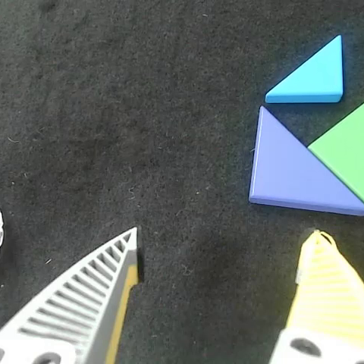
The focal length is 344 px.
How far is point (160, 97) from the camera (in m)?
0.187
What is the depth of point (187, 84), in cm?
18.6
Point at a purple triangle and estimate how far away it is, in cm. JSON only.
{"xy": [290, 175], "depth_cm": 14.7}
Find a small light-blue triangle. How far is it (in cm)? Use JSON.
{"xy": [313, 76], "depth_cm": 16.2}
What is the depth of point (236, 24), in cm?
19.2
